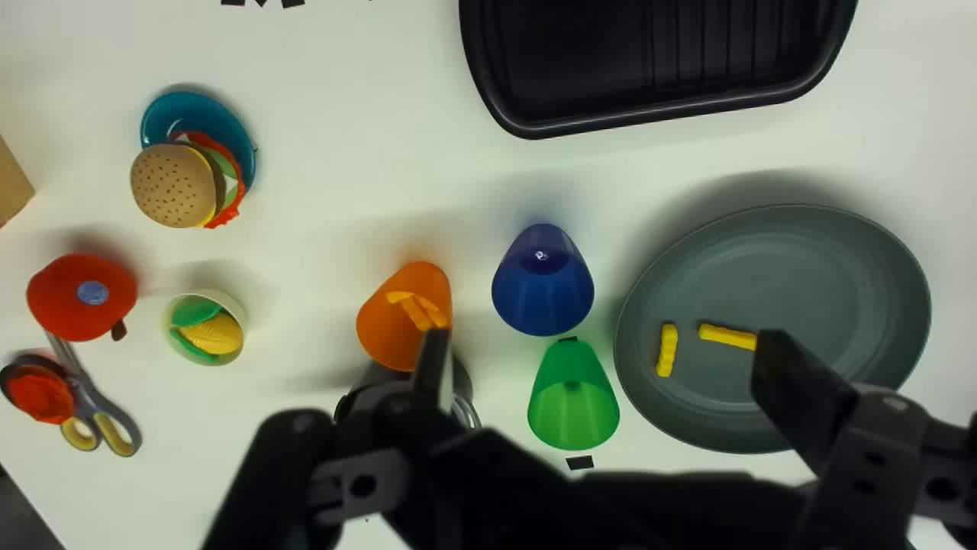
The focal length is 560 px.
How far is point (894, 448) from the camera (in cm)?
9.3
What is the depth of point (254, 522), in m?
0.084
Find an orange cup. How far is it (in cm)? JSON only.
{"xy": [382, 328], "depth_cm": 48.4}
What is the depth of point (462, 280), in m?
0.519
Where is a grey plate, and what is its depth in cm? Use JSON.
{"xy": [771, 259], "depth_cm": 47.6}
